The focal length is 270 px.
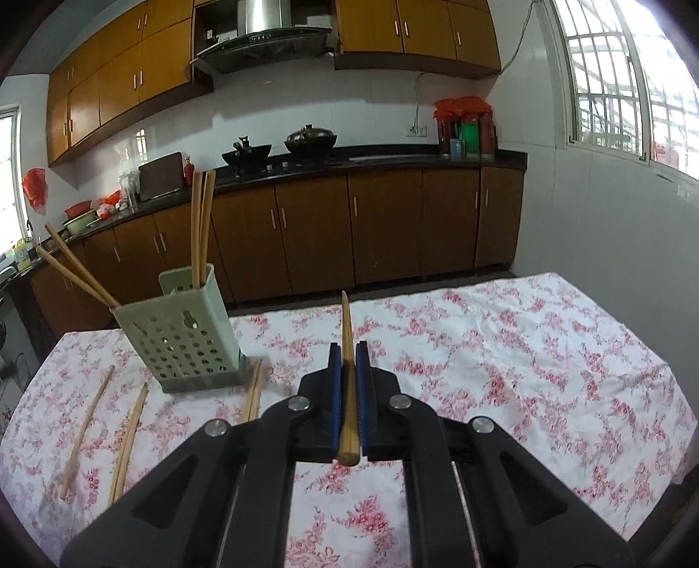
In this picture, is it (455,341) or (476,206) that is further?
(476,206)

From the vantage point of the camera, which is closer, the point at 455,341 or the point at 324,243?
the point at 455,341

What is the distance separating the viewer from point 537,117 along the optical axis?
108.6 cm

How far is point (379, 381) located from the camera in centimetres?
9.0

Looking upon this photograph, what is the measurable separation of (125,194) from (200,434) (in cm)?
239.7

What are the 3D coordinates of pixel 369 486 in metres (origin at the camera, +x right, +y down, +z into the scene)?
(0.019, 0.178, 0.188)

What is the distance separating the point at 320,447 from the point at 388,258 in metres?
1.538

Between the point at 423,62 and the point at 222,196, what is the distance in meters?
1.560

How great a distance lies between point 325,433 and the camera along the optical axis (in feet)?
0.215

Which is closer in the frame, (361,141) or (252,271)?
(252,271)

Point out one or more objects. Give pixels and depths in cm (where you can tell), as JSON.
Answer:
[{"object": "white tiled wall", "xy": [590, 209]}, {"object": "pale green perforated utensil holder", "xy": [182, 335], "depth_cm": 25.1}]

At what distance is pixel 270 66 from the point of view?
1.370 metres

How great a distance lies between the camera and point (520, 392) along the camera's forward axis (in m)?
0.249

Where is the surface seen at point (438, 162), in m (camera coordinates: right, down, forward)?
(0.507, -0.686, 1.331)

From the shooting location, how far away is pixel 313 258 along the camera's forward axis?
59.33 inches

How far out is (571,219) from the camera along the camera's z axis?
1.073 metres

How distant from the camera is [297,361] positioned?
1.116ft

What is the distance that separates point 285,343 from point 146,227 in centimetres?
147.9
